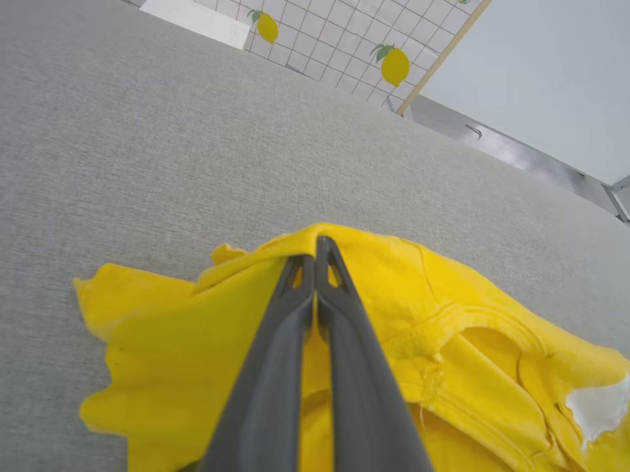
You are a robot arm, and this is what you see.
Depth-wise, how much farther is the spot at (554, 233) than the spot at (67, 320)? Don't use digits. twenty-five centimetres
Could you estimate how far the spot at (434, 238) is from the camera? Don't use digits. twenty-nine centimetres
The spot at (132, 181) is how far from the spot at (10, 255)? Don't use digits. seven centimetres
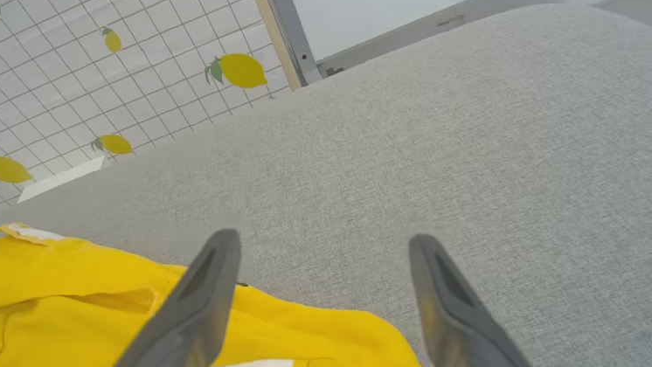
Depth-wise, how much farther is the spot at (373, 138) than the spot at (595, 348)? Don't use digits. fourteen centimetres
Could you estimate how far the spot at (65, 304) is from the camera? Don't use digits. twenty-five centimetres
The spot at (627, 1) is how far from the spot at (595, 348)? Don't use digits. one hundred seventeen centimetres
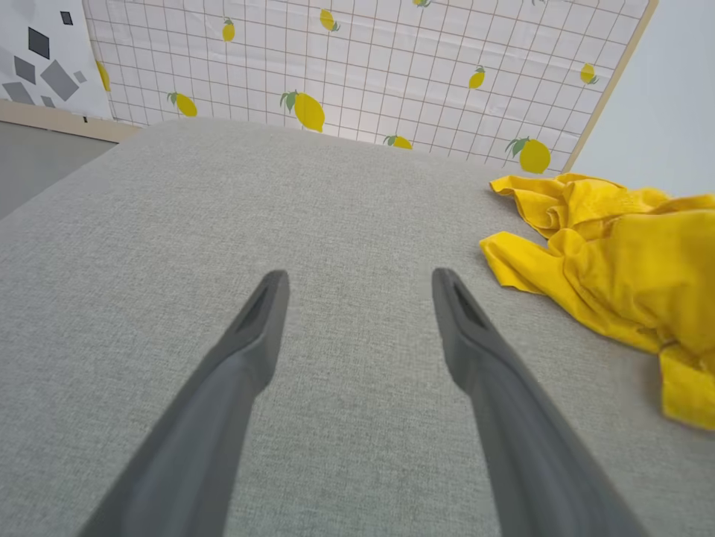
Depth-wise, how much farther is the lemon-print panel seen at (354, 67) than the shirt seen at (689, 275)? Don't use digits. sixty-one centimetres
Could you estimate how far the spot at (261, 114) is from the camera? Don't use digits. ninety centimetres
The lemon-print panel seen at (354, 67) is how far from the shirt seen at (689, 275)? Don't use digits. seventy-nine centimetres
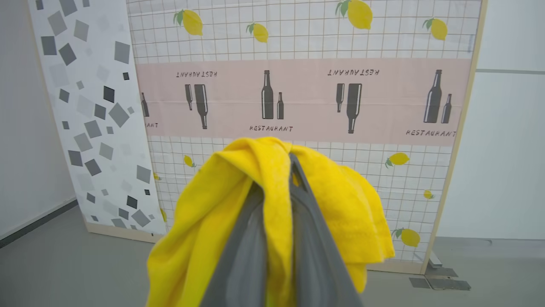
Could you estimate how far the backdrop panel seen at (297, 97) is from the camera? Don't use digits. seventy-six centimetres
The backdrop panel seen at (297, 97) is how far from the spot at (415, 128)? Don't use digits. forty-three centimetres
